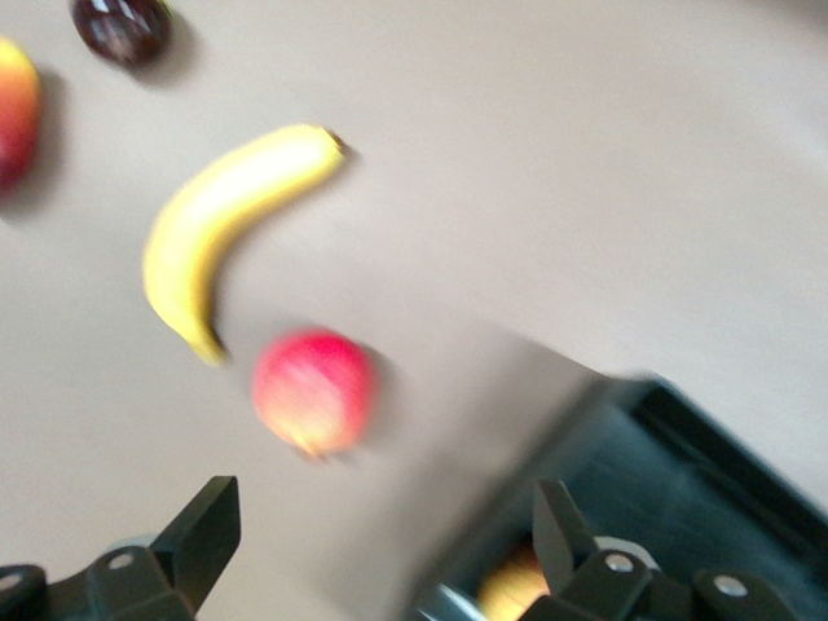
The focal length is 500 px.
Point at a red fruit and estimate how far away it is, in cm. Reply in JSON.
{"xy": [313, 392], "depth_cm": 30.5}
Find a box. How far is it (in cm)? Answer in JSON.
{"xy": [685, 478], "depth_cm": 35.2}
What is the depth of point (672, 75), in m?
0.352
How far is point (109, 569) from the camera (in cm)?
10.1
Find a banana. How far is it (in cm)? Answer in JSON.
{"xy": [220, 225], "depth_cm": 35.0}
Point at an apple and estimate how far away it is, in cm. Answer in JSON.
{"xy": [519, 589], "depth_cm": 30.3}
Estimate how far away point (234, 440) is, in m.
0.383
